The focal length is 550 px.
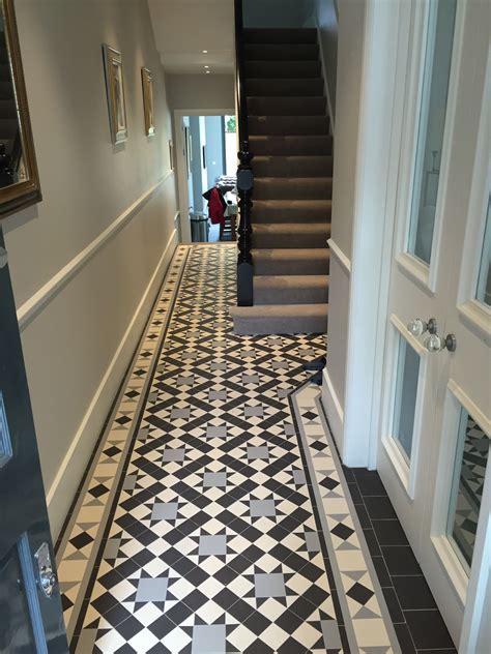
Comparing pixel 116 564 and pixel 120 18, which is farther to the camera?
pixel 120 18

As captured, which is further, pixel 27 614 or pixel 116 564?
pixel 116 564

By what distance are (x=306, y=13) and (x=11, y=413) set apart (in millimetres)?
6861

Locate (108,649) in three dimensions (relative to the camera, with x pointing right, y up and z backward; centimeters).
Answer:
(-42, -98, -166)

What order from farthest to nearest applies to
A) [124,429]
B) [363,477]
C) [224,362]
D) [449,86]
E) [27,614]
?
[224,362] > [124,429] > [363,477] > [449,86] > [27,614]

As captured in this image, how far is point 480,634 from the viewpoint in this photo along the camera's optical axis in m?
1.34

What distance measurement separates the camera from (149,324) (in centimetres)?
441

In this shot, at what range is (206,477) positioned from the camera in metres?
2.47

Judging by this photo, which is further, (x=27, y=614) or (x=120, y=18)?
(x=120, y=18)

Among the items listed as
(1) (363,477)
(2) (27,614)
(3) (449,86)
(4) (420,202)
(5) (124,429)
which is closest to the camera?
(2) (27,614)

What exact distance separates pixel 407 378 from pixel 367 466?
1.91ft

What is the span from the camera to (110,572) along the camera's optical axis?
194 centimetres

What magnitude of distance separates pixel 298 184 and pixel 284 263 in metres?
0.91

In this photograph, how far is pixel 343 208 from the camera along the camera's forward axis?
2.50 meters

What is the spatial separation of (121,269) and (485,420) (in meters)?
2.72

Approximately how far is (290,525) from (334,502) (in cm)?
23

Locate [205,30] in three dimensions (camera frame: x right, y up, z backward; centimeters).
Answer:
(-41, 309, -568)

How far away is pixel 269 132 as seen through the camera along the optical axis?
535 cm

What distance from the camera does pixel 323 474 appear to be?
8.08 feet

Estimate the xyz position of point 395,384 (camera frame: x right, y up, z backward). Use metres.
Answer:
(0.61, -0.23, -2.21)

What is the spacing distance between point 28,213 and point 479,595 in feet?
5.83

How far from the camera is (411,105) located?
1.92m

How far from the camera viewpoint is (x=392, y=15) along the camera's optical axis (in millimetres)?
1902
